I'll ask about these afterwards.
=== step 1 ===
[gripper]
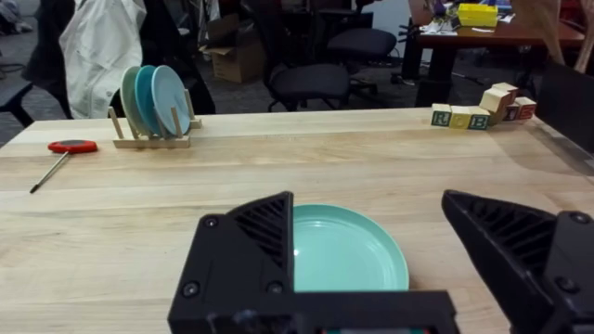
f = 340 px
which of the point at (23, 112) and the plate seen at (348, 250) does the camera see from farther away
The point at (23, 112) is farther.
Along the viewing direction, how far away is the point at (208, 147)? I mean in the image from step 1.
Approximately 571 mm.
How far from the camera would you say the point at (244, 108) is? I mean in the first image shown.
I'd estimate 2639 mm.
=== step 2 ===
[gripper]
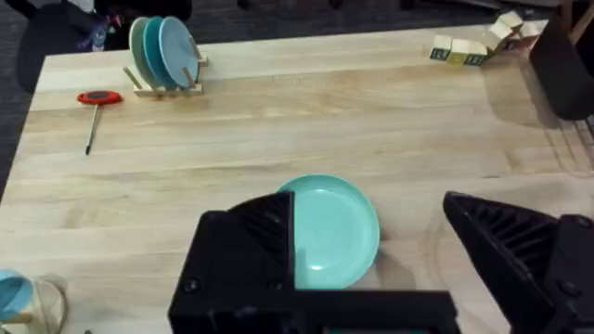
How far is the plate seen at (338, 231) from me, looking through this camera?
Approximately 511 mm.
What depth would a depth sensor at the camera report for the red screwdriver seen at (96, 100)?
Close to 624 mm.
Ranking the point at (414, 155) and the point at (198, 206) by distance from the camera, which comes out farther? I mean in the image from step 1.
The point at (414, 155) is the farther one.
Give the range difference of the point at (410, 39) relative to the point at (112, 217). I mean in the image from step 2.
It's 113 mm deeper.
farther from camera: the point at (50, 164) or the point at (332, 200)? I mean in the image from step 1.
Farther: the point at (50, 164)
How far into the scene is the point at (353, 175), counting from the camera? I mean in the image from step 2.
About 550 mm from the camera.
